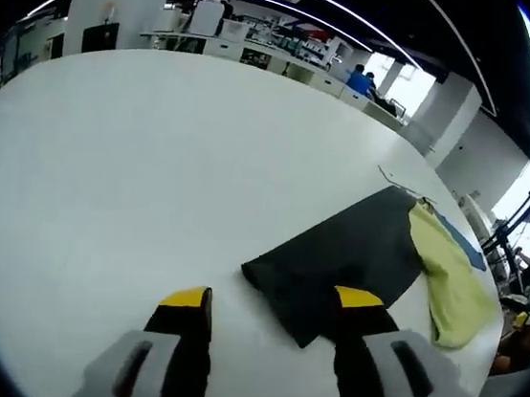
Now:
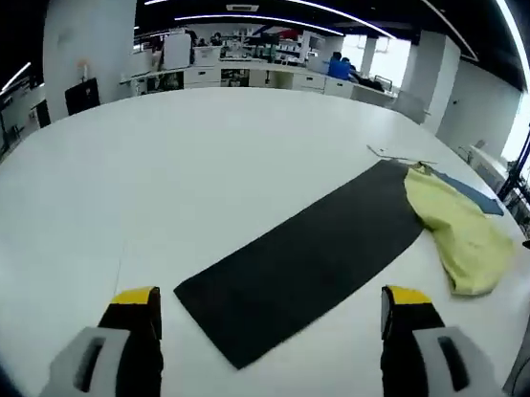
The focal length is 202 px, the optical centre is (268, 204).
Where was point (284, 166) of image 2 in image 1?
[297, 165]
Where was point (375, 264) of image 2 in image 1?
hidden
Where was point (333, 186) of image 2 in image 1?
[345, 201]
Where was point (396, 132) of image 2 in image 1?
[404, 160]
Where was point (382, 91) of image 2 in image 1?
[394, 115]
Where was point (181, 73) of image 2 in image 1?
[203, 40]
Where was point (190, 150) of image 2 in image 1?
[196, 117]
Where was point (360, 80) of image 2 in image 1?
[376, 99]
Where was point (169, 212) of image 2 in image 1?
[154, 186]
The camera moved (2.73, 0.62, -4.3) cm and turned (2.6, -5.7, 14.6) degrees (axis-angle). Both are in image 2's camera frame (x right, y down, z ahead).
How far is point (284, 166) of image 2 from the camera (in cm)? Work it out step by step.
Match in image 1: (297, 165)
Lens distortion: small
Without the rotation = (297, 165) rotated by (-2.6, 5.7, -14.6) degrees = (308, 165)
Disparity in x = 308 - 284 = 24 px
Pixels from centre = 308 - 268 = 40 px
Depth = (focal length · move right - pixels from centre · move ahead) / disparity = (202 · 2.73 - 40 · (-4.3)) / 24 = (551.46 - (-172)) / 24 = 723.46 / 24 = 30.1 cm
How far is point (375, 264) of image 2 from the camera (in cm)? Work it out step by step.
Match in image 1: hidden, so can't triangulate
Estimated depth ≈ 19.0 cm
